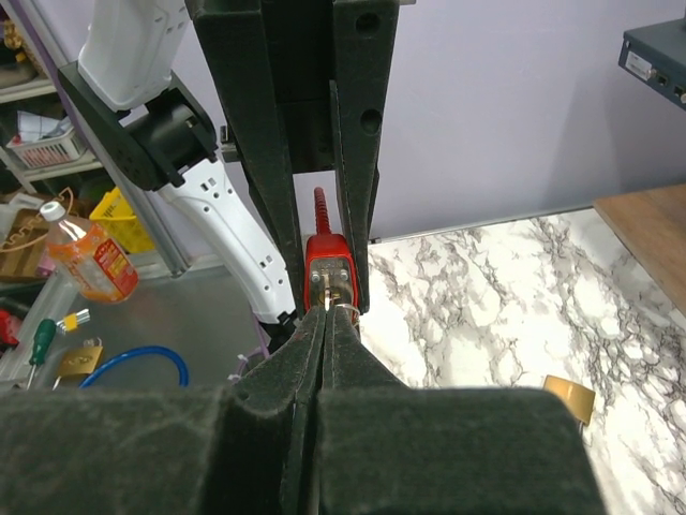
the point at (220, 40) camera range - 13.1 cm.
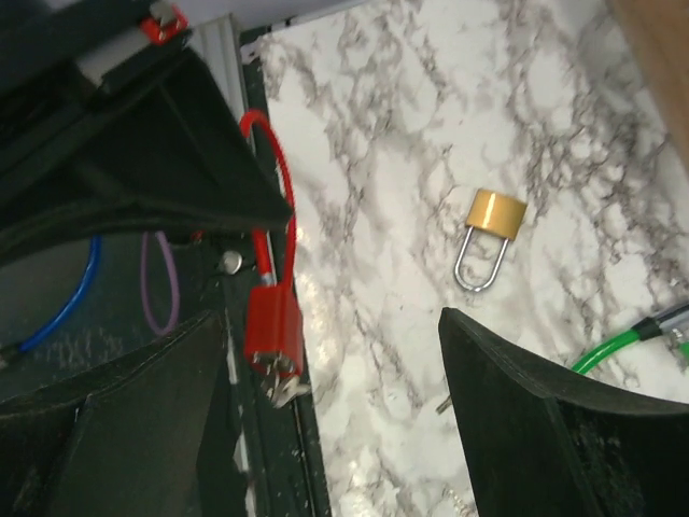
the point at (600, 68) camera range - 50.2 cm.
